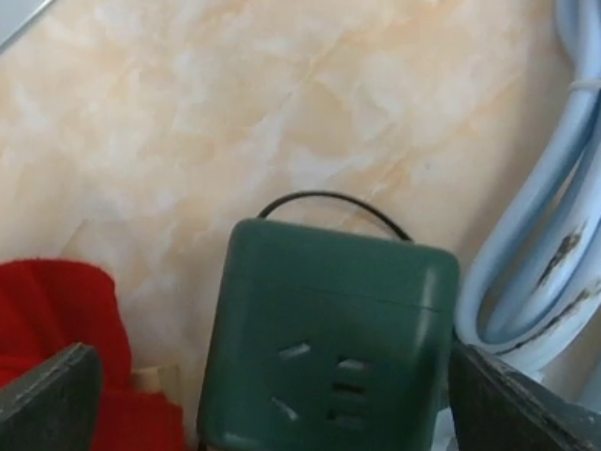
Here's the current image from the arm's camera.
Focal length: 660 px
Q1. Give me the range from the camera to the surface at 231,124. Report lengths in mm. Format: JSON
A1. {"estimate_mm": 220}

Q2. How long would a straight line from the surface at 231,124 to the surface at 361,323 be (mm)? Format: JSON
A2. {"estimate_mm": 94}

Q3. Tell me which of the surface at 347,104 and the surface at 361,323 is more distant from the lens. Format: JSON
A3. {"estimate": "surface at 347,104"}

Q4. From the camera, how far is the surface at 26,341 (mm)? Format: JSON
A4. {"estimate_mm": 161}

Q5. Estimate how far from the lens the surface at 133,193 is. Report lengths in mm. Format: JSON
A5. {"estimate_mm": 220}

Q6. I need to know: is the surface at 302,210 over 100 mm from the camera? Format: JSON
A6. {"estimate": true}

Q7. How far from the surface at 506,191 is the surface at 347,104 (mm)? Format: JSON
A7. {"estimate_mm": 57}

